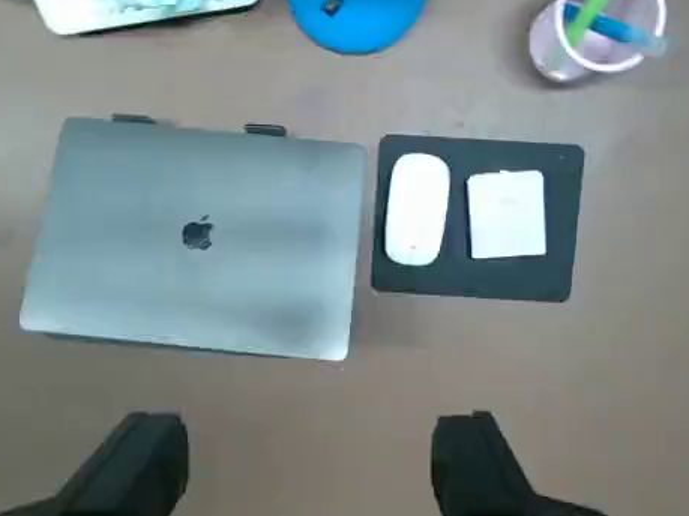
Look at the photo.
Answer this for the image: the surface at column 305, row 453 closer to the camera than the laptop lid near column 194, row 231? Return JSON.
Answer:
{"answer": false}
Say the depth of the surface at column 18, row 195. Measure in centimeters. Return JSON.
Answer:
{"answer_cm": 62.1}
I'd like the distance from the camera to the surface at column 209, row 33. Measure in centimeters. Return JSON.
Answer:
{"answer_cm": 58.6}
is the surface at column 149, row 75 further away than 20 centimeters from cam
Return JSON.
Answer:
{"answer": true}
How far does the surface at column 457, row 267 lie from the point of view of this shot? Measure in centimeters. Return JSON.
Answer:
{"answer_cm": 60.6}
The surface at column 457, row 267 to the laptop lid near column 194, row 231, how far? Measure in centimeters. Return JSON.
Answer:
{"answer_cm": 26.8}
